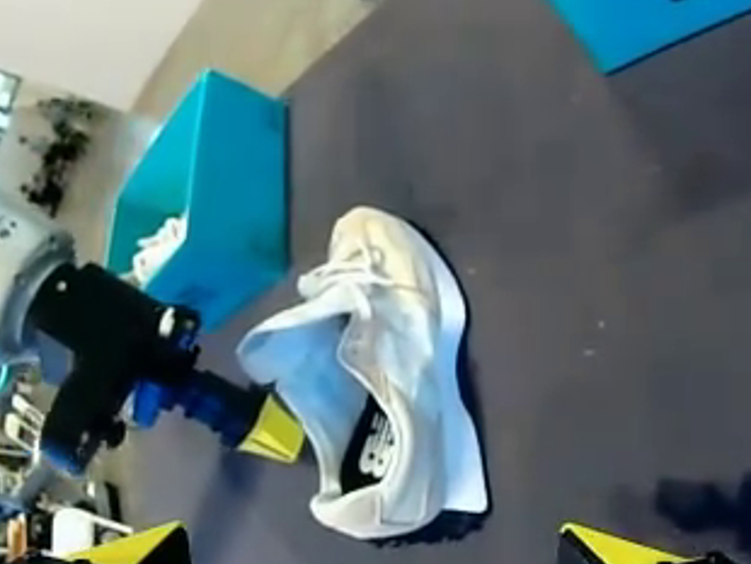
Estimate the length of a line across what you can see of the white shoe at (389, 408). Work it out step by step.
Physical size ≈ 20.6 cm
Edge pixels: (322, 267), (440, 514)
Size in pixels = √((440 − 322)² + (514 − 267)²) = 274 px
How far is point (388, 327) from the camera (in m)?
0.363
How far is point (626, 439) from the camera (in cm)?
29.5
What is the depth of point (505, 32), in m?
0.420
